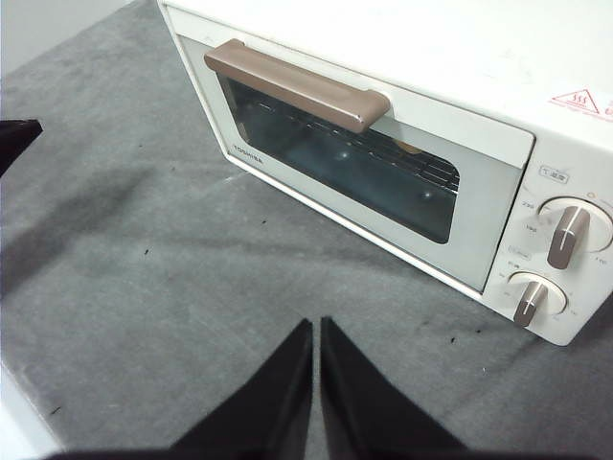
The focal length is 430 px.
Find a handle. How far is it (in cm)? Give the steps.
Position in the image: (297, 84)
Edge pixels: (288, 104), (302, 68)
Size in pixels = √((302 - 288)² + (104 - 68)²) = 39 px
Actual size ≈ 2.6 cm
Depth = focal length × actual size / size in pixels = 430 × 2.6 / 39 = 28.7 cm
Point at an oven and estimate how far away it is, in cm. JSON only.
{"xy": [461, 86], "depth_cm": 22.3}
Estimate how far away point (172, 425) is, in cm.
34.4
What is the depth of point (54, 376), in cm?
38.2
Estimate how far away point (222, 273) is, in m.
0.423
